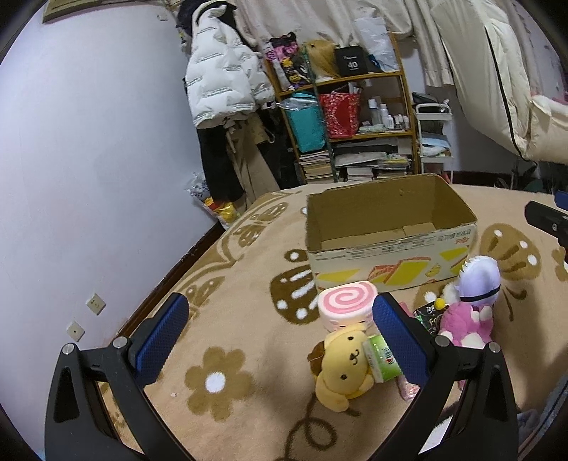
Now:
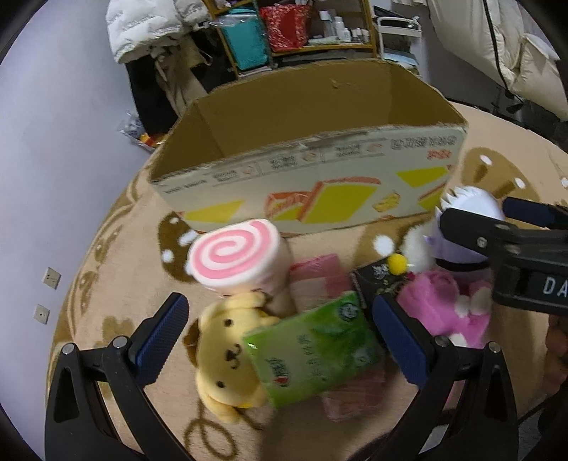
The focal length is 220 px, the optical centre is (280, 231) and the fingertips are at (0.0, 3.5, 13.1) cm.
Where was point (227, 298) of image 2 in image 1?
[343, 327]
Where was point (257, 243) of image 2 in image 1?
[366, 294]
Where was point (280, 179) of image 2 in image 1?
[382, 258]
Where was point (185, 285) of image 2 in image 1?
[296, 325]
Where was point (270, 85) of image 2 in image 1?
[361, 190]
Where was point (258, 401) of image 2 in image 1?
[366, 386]
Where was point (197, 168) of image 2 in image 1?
[344, 249]
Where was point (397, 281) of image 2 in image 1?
[439, 314]
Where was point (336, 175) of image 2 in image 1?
[409, 256]
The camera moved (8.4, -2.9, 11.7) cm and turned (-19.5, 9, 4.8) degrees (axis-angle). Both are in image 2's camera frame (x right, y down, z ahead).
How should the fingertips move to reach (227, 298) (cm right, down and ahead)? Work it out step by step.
In image 1: (343, 327)
Lens distortion: too large to triangulate
Depth ≈ 16.3 cm
Right of the camera ≈ -4.2 cm
Down from the camera ≈ 5.3 cm
From the fingertips = (right, down, depth) - fingertips = (-4.2, 5.3, 16.3) - (0.0, 3.5, 13.1) = (-4.2, 1.8, 3.2) cm
Between the fingers? no
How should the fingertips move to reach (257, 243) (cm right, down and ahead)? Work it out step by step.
In image 1: (366, 294)
Lens distortion: too large to triangulate
Depth ≈ 15.9 cm
Right of the camera = (x - centre x) * depth / focal length = (257 - 280) * 15.9 / 220 = -1.7 cm
Down from the camera = (y - centre y) * depth / focal length = (243 - 231) * 15.9 / 220 = 0.9 cm
From the fingertips = (right, down, depth) - fingertips = (-1.7, 0.9, 15.9) - (0.0, 3.5, 13.1) = (-1.7, -2.6, 2.8) cm
Between the fingers? no
